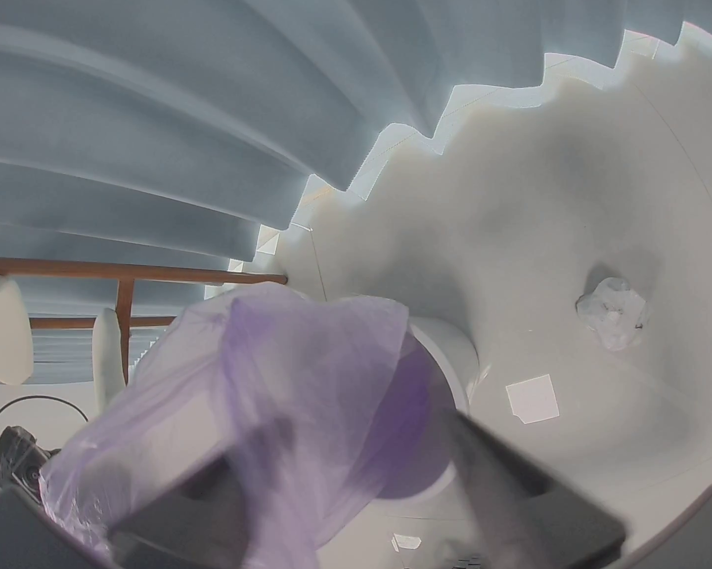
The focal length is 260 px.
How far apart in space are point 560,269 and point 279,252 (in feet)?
2.08

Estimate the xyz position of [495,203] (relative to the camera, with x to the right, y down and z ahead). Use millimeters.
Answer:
(229, -135, 378)

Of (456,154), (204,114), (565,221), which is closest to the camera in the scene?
(204,114)

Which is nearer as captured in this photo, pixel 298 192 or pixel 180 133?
pixel 180 133

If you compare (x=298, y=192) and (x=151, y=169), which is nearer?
(x=151, y=169)

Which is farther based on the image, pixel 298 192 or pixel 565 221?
pixel 298 192

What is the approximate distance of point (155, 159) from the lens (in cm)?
32.4

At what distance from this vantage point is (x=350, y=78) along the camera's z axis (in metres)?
0.33

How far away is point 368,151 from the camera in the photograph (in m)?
0.48

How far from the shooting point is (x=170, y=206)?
1.546 feet

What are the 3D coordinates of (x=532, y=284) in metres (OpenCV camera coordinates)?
(0.267, -0.001, 0.338)

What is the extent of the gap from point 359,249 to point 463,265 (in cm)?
21.5

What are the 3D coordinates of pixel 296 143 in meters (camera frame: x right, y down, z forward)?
(-0.094, -0.221, 0.370)

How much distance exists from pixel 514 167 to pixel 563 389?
0.36m

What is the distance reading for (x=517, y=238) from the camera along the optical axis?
1.163 feet

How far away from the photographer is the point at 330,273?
1.873ft

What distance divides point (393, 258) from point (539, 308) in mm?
270

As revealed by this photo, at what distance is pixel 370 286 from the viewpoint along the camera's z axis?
1.664ft

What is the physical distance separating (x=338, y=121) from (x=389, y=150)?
0.15 m

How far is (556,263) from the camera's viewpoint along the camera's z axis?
31.7cm

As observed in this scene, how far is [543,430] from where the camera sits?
0.984ft

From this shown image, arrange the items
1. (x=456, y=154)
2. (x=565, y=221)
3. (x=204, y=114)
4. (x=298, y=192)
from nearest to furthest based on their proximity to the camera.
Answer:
(x=204, y=114) < (x=565, y=221) < (x=456, y=154) < (x=298, y=192)

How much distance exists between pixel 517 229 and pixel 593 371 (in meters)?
0.25
